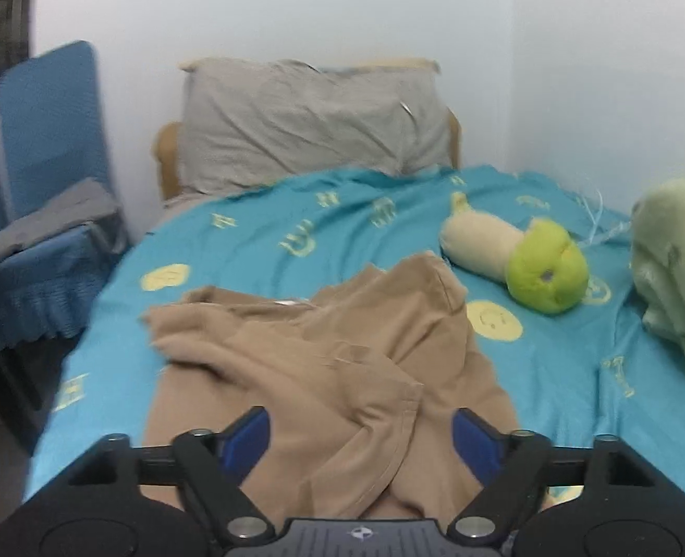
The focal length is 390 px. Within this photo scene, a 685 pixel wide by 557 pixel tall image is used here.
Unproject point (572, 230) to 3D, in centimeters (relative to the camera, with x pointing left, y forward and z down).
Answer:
(-40.0, 59.9, -9.5)

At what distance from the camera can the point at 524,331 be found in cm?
35.4

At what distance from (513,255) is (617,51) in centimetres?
78.5

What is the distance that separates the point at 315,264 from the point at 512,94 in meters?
1.06

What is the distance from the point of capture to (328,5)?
35.24 inches

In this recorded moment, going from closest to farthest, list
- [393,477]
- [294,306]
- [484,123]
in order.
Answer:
[393,477] → [294,306] → [484,123]

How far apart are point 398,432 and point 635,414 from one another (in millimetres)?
221

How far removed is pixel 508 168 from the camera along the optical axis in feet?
4.03

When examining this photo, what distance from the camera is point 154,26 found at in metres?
0.82

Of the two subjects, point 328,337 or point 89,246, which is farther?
point 89,246

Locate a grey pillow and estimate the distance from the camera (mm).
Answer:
(307,119), 829 mm

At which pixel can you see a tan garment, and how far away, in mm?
(338, 370), 257 mm

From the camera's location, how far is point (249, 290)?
0.43 metres

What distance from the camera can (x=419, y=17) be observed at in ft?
3.12

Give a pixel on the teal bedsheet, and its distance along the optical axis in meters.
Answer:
[307, 229], 0.552 meters

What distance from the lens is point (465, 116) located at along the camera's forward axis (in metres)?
1.12

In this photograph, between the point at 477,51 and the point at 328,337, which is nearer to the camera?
the point at 328,337

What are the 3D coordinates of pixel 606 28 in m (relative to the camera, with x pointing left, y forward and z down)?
(-0.644, 0.666, -0.665)

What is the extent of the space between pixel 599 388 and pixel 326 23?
3.496 ft

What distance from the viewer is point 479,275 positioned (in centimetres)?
46.0
